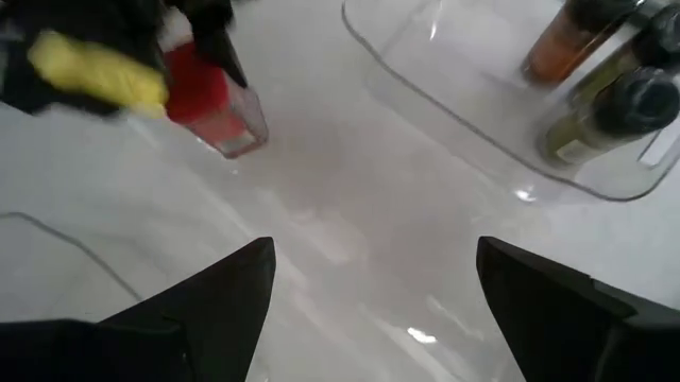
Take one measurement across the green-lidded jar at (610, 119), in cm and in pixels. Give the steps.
Physical size ≈ 4.0 cm
Endpoints: (599, 93), (622, 145)
Size in the image = √((622 − 599)² + (145 − 93)²) = 57 px
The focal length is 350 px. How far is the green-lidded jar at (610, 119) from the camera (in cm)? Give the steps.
Distance = focal length × physical size ÷ size in the image = 350 × 4.0 ÷ 57 = 24.6 cm
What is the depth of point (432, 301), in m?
0.319
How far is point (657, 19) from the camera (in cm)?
23.8
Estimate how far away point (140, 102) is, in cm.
17.5
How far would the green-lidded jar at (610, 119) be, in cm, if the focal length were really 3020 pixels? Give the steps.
Distance = focal length × physical size ÷ size in the image = 3020 × 4.0 ÷ 57 = 211.9 cm
